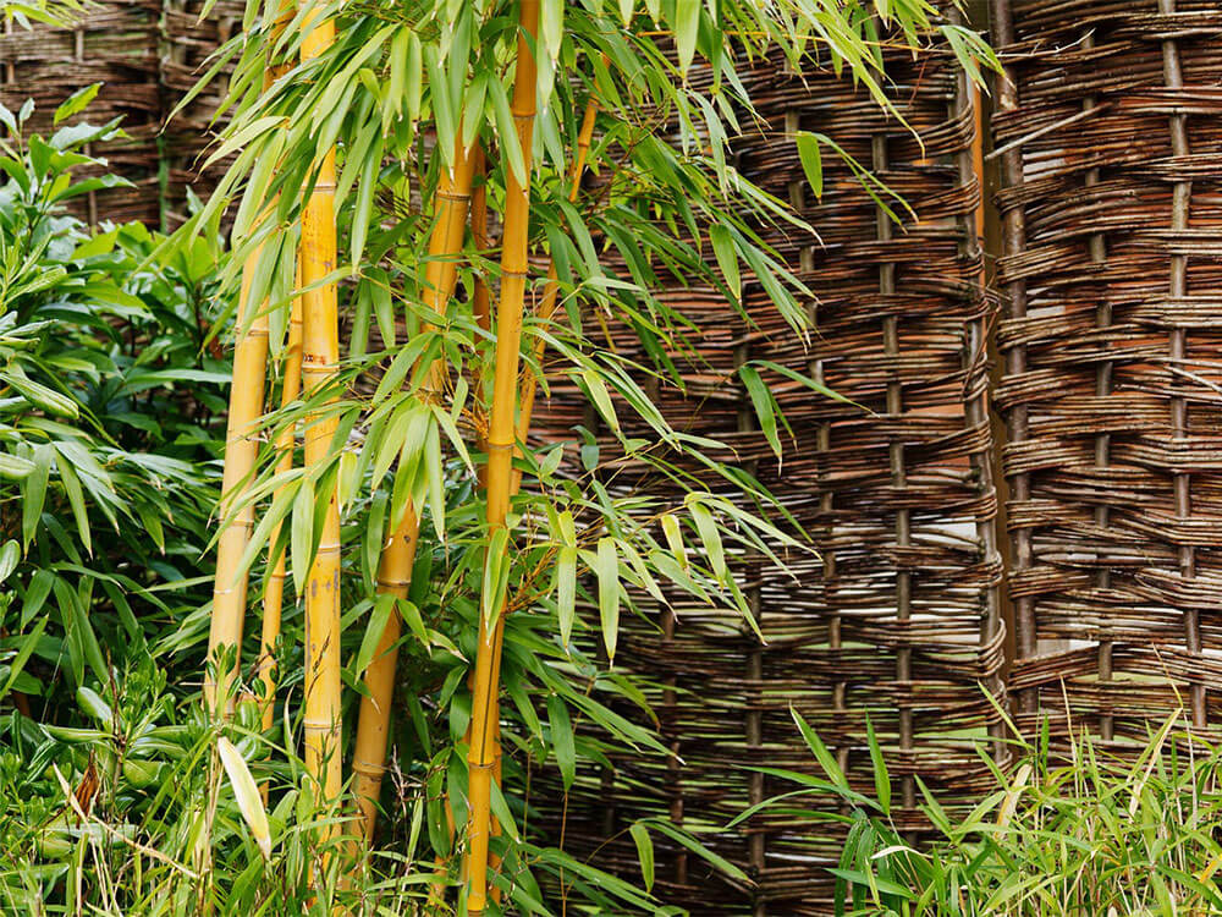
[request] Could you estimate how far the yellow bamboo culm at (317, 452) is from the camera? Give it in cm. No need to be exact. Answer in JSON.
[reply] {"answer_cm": 175}
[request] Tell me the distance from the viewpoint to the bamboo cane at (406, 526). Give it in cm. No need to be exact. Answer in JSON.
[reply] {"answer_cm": 181}
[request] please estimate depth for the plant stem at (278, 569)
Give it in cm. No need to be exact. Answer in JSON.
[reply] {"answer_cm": 185}
